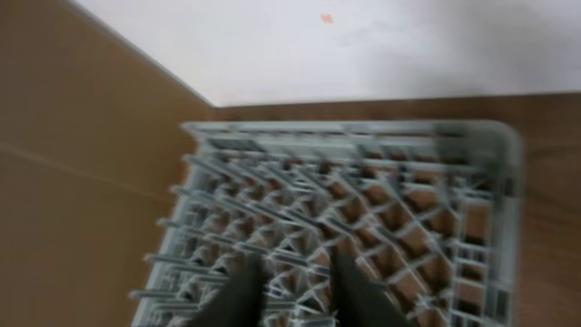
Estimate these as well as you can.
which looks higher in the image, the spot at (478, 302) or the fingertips the fingertips
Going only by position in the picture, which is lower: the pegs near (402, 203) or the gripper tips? the gripper tips
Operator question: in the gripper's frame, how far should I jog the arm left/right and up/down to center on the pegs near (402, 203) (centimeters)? right: 13.2, down: 12.5
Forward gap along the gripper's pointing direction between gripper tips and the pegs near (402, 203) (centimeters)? 22.7
